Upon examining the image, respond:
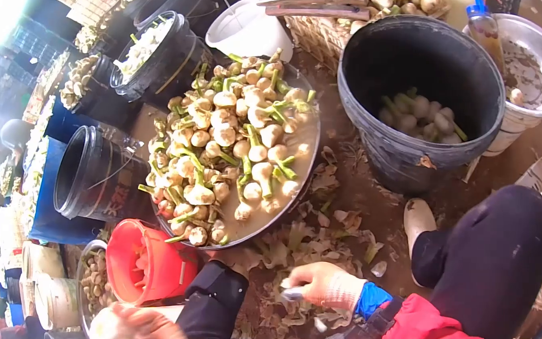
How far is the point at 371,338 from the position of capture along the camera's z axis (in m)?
0.29

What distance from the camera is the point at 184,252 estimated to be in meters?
0.75

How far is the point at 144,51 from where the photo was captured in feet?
2.57

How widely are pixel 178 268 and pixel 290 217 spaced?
15.30 inches

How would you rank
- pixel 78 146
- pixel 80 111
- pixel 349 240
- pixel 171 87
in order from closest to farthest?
1. pixel 349 240
2. pixel 171 87
3. pixel 78 146
4. pixel 80 111

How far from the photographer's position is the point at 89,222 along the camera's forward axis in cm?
106.3

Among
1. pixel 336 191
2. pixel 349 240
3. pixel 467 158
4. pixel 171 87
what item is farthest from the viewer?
pixel 171 87

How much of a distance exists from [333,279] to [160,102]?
0.84 m

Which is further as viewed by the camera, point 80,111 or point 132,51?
point 80,111

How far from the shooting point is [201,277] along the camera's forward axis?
543 mm

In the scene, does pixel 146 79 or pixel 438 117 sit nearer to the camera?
pixel 438 117

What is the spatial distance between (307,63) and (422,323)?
3.047ft

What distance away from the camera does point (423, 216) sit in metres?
0.55

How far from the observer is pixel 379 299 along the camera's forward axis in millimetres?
300

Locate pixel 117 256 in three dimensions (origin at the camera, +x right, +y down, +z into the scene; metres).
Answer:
(-0.549, 0.291, 0.720)

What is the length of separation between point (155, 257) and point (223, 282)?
27.6cm

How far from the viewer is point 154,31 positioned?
815mm

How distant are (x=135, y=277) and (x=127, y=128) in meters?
1.01

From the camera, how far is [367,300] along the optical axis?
0.986ft

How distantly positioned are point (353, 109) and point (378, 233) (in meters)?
0.39

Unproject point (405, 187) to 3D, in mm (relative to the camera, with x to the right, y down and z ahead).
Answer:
(354, 40, 586)

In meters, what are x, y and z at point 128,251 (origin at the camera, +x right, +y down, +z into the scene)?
(-0.513, 0.279, 0.748)

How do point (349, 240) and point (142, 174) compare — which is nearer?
point (349, 240)
